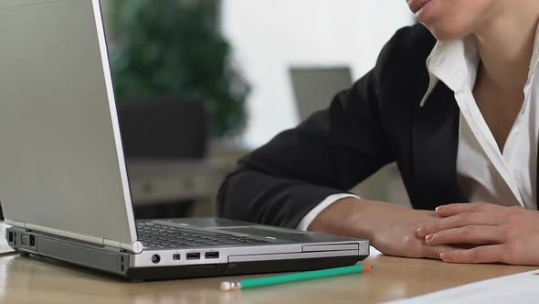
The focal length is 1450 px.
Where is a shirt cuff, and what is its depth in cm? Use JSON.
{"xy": [321, 209], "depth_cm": 179.1}
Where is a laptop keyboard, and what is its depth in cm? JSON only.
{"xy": [185, 237], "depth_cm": 155.6}
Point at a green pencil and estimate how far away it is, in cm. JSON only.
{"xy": [292, 277], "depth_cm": 146.6}
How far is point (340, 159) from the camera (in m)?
2.059
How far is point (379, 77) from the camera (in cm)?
200.0
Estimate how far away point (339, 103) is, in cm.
207.6
